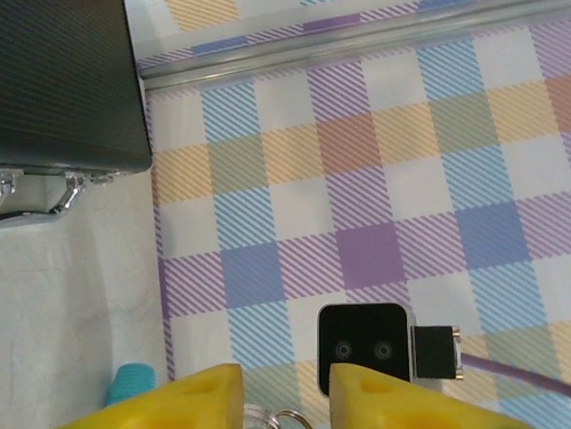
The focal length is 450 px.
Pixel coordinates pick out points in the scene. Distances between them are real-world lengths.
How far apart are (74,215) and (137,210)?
15.6 cm

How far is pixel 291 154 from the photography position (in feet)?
2.302

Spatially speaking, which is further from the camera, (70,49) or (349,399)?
(70,49)

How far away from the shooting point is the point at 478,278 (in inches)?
24.96

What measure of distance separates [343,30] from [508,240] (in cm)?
40.3

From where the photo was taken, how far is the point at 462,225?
0.652 metres

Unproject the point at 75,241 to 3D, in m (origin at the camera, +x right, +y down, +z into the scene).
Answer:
(-0.197, 0.025, 0.418)

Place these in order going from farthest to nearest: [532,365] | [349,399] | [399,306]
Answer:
[532,365], [399,306], [349,399]

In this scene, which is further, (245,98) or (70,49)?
(245,98)

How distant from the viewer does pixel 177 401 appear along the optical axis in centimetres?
7.1

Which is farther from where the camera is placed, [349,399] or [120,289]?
[120,289]

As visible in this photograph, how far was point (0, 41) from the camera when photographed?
252 millimetres

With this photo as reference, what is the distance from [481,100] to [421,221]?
21.4cm

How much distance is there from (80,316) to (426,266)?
46.0cm

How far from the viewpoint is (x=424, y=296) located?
25.07 inches

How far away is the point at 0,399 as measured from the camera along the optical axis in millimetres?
292

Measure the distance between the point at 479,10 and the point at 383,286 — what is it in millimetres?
452

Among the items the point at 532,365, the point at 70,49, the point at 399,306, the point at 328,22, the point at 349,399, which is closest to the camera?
the point at 349,399

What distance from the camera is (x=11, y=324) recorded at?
12.38 inches

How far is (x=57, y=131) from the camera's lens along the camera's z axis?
0.299 m

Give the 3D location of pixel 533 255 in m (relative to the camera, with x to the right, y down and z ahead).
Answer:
(0.353, 0.057, 0.633)

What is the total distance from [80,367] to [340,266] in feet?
1.245

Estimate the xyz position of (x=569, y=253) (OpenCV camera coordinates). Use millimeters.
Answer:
(400, 56, 628)
